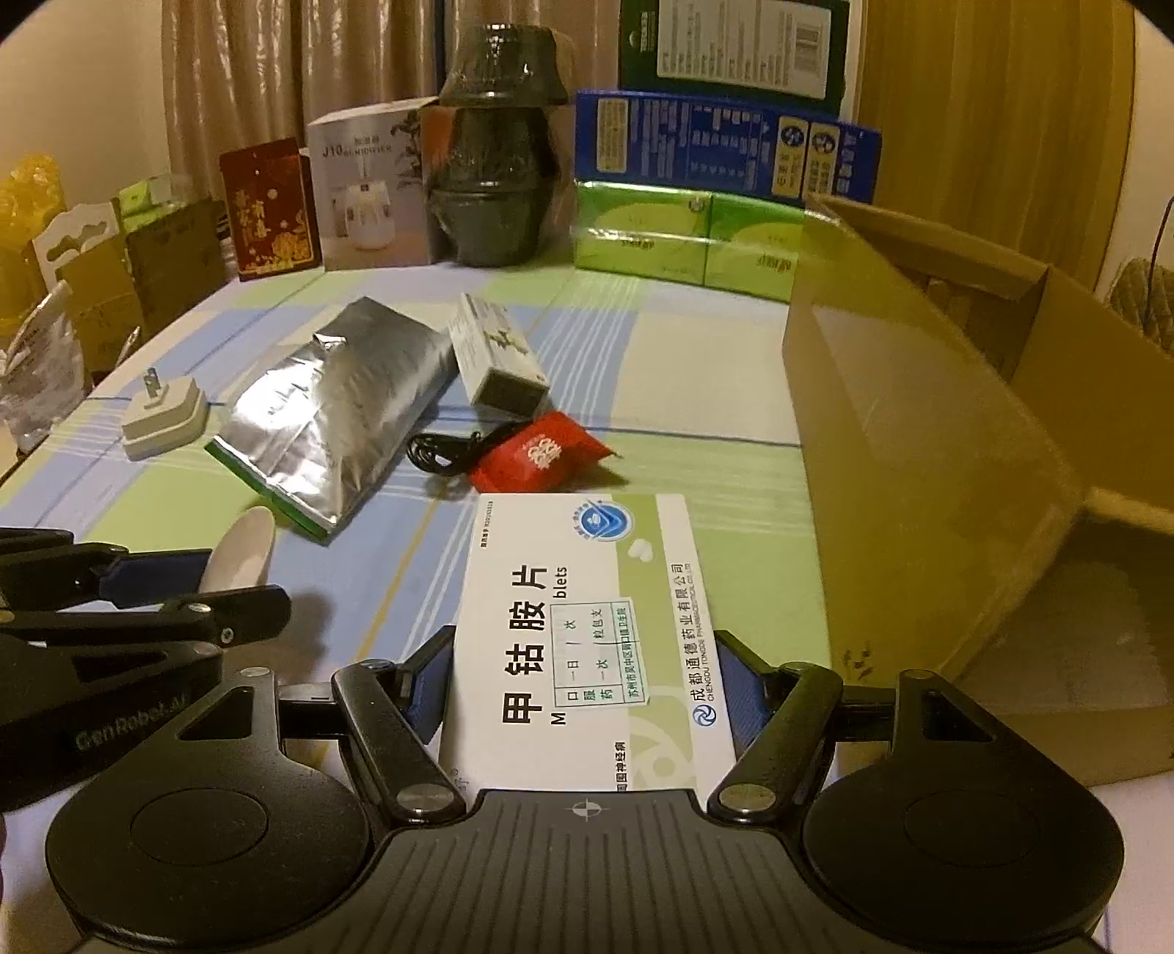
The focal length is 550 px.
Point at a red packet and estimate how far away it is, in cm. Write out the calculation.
Location: (540, 459)
Edge pixels: (483, 492), (585, 430)
Size in the image = sqrt((585 - 483)**2 + (492 - 430)**2) = 119 px
Physical size ~ 5.5 cm
Depth = focal length * physical size / size in the image = 550 * 5.5 / 119 = 25.4 cm
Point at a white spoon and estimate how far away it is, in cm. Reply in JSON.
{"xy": [238, 564], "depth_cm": 16.6}
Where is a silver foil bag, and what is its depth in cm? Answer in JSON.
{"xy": [315, 432], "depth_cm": 23.4}
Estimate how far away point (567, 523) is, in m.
0.154
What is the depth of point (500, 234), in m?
0.476
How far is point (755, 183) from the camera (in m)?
0.403
